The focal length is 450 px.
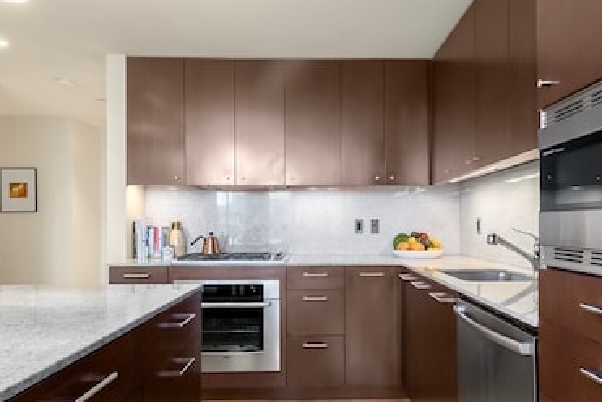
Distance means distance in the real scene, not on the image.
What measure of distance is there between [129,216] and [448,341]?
250 centimetres

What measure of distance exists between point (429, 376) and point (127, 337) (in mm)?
1682

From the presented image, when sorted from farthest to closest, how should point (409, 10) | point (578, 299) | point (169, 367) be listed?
point (409, 10) → point (169, 367) → point (578, 299)

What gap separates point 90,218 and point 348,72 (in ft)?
14.4

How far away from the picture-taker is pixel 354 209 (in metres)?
3.69

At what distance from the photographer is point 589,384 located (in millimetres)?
951

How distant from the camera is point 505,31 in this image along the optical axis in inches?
79.7

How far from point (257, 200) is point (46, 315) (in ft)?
8.43

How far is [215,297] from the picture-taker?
3.06 meters

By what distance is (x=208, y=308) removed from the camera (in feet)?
9.94

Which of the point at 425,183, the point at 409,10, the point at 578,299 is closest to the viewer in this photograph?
the point at 578,299

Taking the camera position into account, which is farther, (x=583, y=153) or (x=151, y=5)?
(x=151, y=5)

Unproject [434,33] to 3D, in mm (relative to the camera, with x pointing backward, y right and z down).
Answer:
(-2978, 876, -1084)

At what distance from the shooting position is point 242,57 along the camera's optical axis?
3.45 metres

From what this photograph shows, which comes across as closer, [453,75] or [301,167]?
[453,75]

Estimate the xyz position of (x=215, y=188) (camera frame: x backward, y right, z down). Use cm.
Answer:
(-370, -68, -9)

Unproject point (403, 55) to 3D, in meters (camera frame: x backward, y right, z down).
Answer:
(-3.37, 0.76, -1.06)

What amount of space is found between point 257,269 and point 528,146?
1.91 meters

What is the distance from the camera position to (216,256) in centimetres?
331

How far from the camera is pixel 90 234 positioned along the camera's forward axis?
6.22 meters

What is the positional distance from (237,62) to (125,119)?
0.93 m

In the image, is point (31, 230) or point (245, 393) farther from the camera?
point (31, 230)

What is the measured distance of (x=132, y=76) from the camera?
3.49 metres
